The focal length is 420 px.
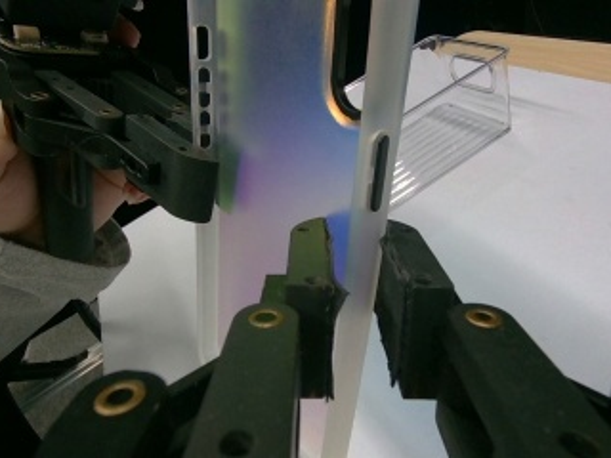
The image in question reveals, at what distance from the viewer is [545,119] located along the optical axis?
0.35m

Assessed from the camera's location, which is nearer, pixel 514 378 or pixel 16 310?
pixel 514 378

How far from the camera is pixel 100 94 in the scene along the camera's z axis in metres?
0.20

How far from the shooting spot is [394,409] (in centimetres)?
22.9

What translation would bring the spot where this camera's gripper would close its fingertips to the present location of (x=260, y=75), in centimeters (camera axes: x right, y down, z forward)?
(-2.5, -5.3, 1.4)

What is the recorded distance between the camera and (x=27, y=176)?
0.21 meters

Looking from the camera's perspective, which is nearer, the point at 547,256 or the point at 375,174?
the point at 375,174

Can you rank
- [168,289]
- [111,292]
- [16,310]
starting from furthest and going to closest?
1. [111,292]
2. [168,289]
3. [16,310]

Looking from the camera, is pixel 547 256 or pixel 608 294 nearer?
pixel 608 294

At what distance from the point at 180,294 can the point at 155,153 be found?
24.2 cm

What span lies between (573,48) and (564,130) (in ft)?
0.60

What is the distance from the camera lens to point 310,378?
3.13 inches

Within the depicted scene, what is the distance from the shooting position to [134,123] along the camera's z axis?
0.521ft

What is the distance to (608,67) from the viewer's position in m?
0.40

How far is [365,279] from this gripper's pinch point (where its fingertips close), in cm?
0.9

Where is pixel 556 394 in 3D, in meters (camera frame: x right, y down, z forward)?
(0.033, 0.022, 0.053)

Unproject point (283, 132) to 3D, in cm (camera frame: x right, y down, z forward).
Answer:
(-0.6, -2.9, 12.5)

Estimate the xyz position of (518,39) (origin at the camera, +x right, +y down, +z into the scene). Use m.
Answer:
(0.268, -0.239, 0.511)

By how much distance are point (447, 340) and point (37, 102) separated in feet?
0.56

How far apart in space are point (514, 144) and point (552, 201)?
7.9 centimetres

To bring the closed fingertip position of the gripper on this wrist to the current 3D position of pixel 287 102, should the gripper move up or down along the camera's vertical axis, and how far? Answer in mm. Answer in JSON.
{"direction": "up", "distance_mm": 42}

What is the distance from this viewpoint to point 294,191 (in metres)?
0.13

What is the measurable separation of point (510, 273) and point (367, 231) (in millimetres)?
195

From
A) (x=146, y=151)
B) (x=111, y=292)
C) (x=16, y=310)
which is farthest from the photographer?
(x=111, y=292)

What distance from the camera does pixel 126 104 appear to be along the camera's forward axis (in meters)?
0.20

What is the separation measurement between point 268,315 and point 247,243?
3.74 inches

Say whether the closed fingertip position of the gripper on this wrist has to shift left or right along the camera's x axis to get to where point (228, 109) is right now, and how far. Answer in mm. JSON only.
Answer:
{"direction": "left", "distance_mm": 39}
